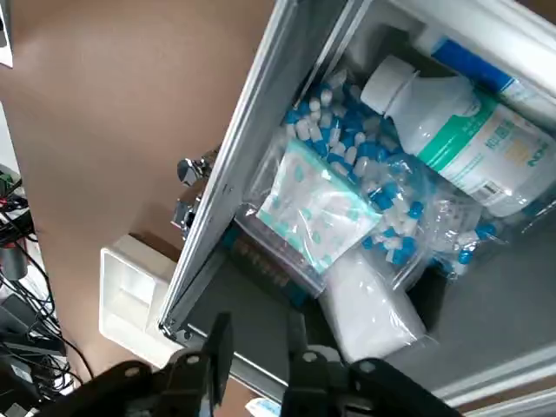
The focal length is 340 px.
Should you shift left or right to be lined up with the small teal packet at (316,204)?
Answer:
right
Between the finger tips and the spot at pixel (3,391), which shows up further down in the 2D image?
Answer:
the spot at pixel (3,391)
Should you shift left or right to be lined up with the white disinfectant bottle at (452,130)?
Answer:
right
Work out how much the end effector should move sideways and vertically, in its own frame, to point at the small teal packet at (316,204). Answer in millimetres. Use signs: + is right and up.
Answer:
31, 52
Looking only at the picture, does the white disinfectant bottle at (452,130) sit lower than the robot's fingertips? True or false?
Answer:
false
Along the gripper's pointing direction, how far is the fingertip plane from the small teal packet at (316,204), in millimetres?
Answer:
52
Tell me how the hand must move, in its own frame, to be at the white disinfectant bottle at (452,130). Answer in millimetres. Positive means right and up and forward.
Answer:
91, 91, 15
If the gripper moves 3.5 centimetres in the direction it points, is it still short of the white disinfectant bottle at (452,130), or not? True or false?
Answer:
false
